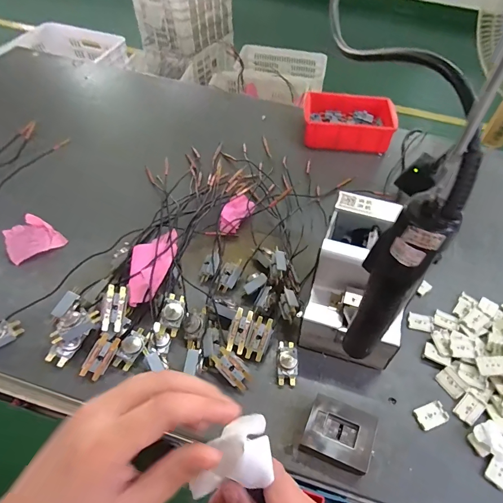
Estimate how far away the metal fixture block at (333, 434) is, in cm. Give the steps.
Endpoints: (307, 420), (373, 447)
True size ≈ 8.6 cm
Apparent size = √((373 − 307)² + (447 − 420)²) = 71 px
Focal length ≈ 340 px
Depth = focal length × true size / apparent size = 340 × 8.6 / 71 = 41.2 cm
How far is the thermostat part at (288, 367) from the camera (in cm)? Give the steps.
Endpoints: (290, 341), (290, 386)
True size ≈ 6.1 cm
Apparent size = 386 − 341 = 45 px
Depth = focal length × true size / apparent size = 340 × 6.1 / 45 = 46.1 cm
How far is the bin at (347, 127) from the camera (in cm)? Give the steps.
Endpoints: (303, 118), (398, 126)
True size ≈ 22.0 cm
Apparent size = √((398 − 303)² + (126 − 118)²) = 95 px
Depth = focal length × true size / apparent size = 340 × 22.0 / 95 = 78.7 cm
